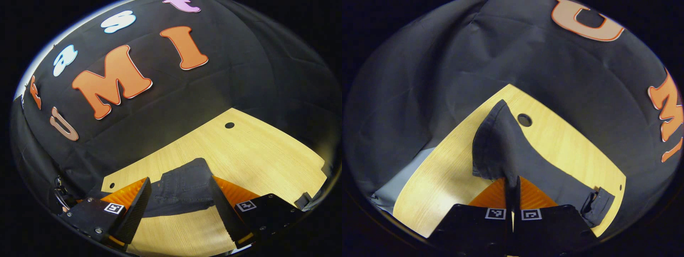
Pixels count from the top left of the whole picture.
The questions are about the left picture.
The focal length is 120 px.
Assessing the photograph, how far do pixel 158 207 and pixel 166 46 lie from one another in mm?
781

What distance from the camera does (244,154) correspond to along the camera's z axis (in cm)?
38.8

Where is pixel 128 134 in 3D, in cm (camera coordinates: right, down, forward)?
(-23.7, 3.8, 61.0)

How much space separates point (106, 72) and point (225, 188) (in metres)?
0.581

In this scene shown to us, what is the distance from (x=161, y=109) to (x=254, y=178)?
0.539 m

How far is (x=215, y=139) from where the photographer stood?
560 mm

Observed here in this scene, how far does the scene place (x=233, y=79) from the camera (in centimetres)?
57.9

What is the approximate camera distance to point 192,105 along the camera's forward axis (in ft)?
2.013

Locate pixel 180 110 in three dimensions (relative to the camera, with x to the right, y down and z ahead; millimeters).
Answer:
(51, -111, 611)

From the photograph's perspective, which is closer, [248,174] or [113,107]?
[248,174]

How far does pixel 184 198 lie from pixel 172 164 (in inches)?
9.05

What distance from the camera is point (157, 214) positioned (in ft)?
1.049

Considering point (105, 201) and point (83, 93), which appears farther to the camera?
point (83, 93)

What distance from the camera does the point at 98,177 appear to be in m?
0.720

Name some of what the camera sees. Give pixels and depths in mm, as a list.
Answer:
- waist [184,182]: 407 mm

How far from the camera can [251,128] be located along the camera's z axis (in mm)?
490

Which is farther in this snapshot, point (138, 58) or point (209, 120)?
point (209, 120)

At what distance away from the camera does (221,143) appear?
51.1 centimetres
